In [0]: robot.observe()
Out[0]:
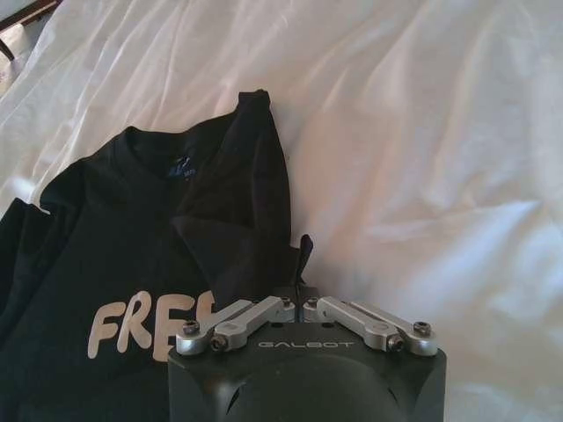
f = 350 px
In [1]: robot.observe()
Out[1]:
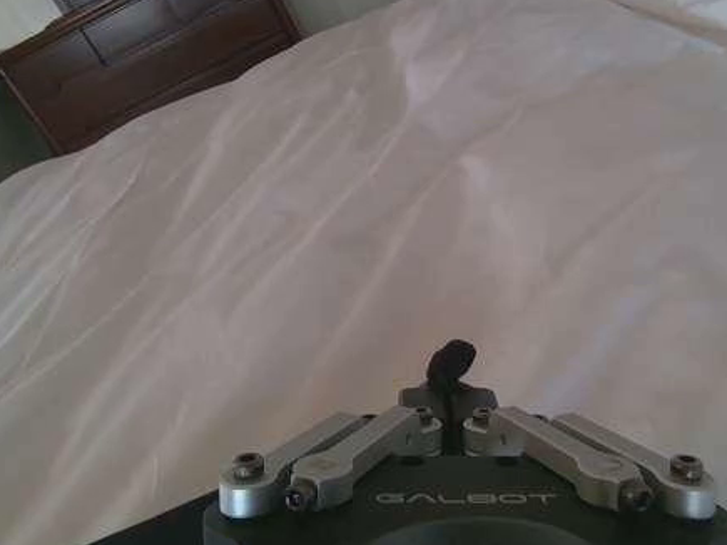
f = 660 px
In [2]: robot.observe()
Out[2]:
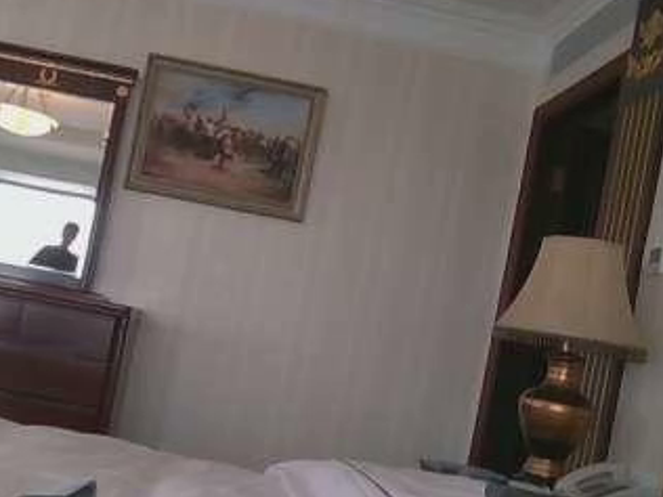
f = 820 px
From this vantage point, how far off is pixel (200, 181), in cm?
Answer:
Depth: 362.9 centimeters.
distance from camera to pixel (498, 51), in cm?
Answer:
Approximately 390.7 centimeters.
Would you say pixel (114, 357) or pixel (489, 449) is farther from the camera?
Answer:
I'd go with pixel (489, 449).
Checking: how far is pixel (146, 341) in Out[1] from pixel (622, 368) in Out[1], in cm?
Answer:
I'd say 33.5 centimeters.
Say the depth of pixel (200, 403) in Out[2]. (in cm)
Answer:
Looks like 355.7 centimeters.
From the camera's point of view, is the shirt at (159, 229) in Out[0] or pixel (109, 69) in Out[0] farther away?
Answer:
Pixel (109, 69) in Out[0], by depth.
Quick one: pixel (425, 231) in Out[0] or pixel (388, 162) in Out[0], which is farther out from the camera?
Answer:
pixel (388, 162) in Out[0]
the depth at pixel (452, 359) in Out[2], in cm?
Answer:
It's 375.0 centimeters away.
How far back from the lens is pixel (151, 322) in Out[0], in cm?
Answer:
It's 29.7 centimeters away.
